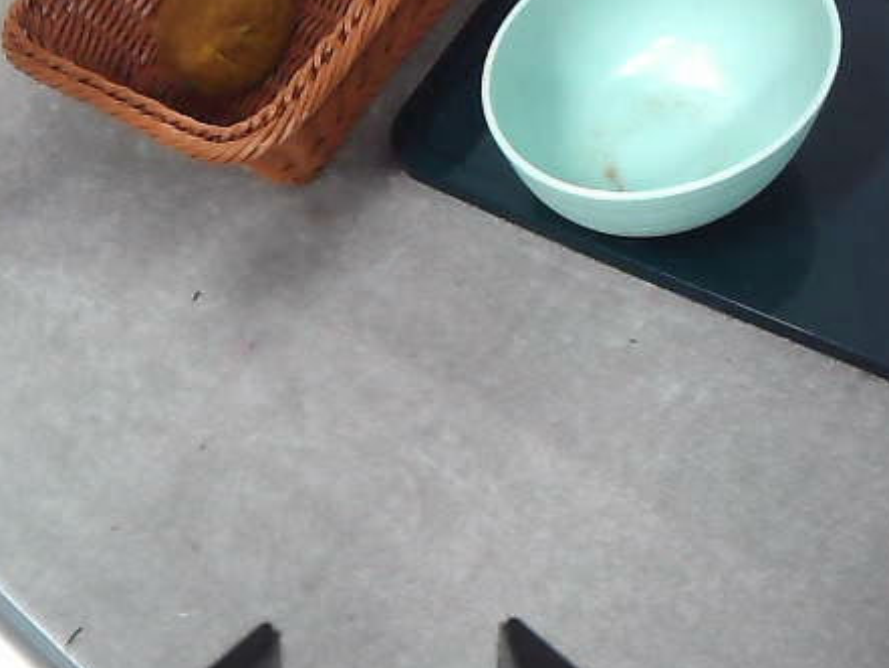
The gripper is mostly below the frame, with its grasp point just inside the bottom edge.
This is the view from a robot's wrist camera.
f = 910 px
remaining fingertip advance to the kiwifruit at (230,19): 347 mm
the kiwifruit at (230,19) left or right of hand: left
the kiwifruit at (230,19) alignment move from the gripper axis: 69 mm to the left / 97 mm up
